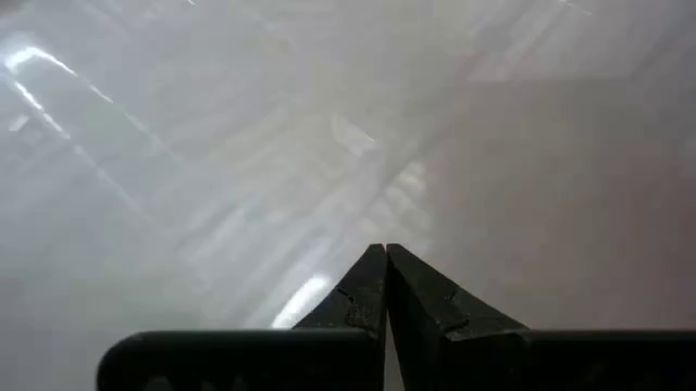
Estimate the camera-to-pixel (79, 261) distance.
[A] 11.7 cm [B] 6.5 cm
[A]
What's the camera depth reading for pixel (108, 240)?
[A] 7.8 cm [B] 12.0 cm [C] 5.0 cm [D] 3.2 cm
[B]
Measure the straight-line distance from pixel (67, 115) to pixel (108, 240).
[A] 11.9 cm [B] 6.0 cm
[B]
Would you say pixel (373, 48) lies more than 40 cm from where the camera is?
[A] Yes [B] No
[B]
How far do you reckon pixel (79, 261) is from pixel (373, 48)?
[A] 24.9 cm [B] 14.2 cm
[B]
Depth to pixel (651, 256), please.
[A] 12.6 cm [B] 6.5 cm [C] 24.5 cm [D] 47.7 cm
[A]
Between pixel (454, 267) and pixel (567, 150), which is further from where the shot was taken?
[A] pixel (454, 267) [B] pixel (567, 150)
[B]
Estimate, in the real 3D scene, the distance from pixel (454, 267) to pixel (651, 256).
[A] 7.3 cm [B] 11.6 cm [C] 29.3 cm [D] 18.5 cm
[A]
